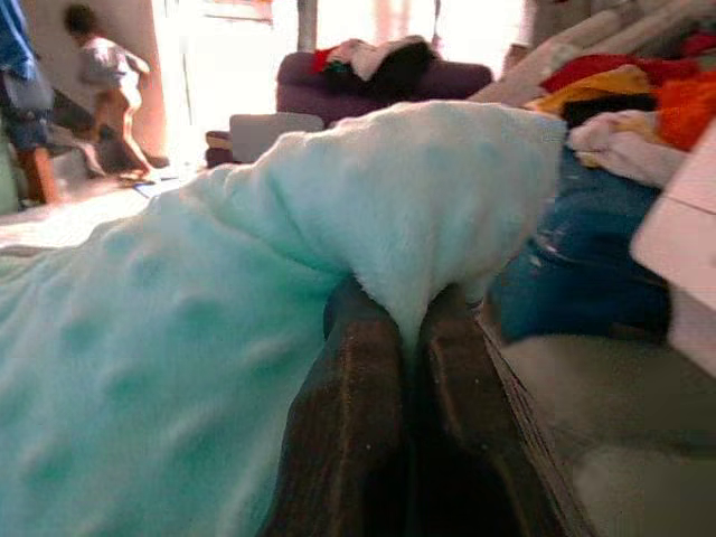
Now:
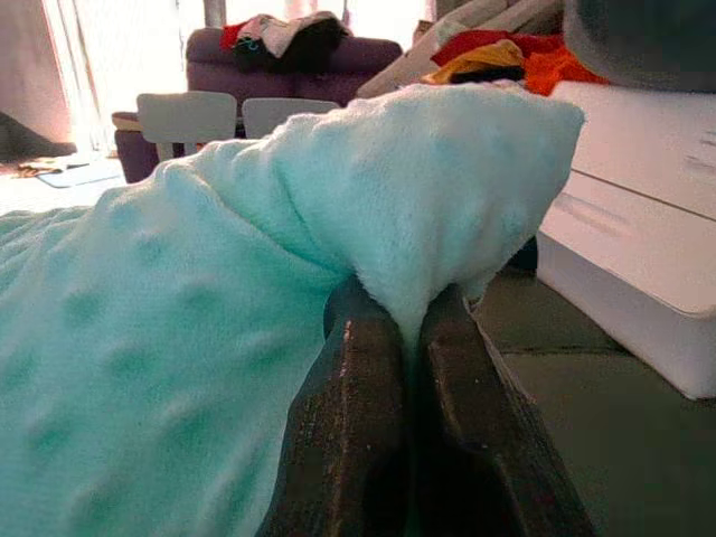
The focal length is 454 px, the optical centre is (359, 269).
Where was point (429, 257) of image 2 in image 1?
moved
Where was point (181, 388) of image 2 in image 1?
moved
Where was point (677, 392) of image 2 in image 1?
out of view
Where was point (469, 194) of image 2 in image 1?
moved
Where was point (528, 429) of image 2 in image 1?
on the gripper
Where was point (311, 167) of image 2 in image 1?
moved
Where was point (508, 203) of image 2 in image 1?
moved
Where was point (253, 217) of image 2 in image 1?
moved
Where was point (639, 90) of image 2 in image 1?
out of view
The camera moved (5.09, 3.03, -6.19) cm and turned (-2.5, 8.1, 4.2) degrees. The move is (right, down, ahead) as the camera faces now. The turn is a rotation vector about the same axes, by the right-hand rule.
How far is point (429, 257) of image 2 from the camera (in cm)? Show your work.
In image 1: it moved, so can't triangulate
Depth by eye ~ 8.1 cm
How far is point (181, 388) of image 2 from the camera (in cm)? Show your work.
In image 1: it moved, so can't triangulate
Depth by eye ~ 9.0 cm
